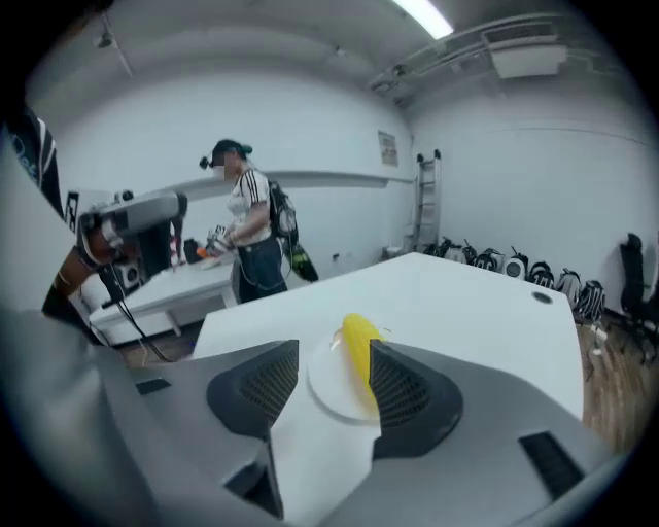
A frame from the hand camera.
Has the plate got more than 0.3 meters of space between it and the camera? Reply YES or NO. NO
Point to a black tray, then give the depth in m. I can't tell, because I don't see any black tray.
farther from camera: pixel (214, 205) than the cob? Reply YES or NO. YES
